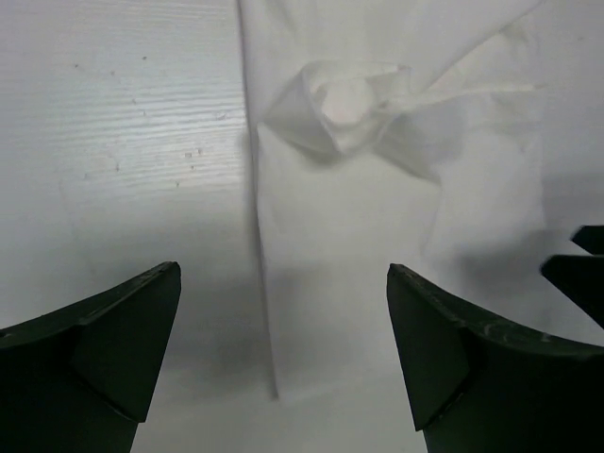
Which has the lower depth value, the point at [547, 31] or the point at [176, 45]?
point at [176, 45]
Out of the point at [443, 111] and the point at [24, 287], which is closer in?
point at [24, 287]
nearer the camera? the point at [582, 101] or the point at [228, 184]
point at [228, 184]
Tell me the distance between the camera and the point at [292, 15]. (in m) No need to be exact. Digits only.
0.24
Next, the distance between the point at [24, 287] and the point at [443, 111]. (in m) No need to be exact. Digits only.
0.30
